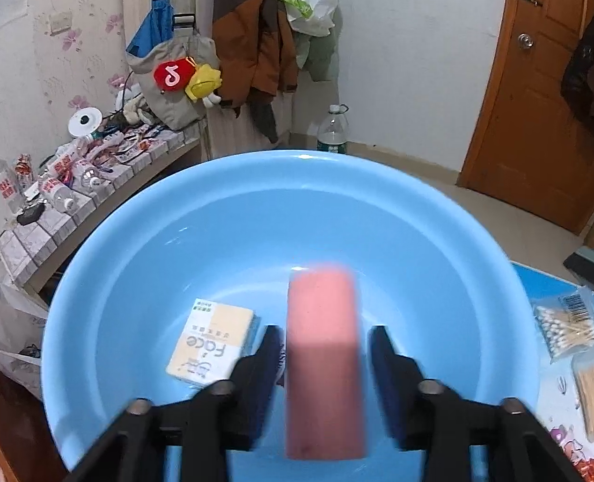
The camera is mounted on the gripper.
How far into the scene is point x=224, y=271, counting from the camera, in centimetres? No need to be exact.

I'd say 23 centimetres.

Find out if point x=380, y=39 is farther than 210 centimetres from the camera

No.

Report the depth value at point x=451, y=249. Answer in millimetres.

Maybe 166 millimetres.

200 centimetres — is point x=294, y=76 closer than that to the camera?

Yes.

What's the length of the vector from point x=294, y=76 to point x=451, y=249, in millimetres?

1025 millimetres or so.

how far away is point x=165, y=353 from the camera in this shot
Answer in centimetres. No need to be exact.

Around 18 centimetres.

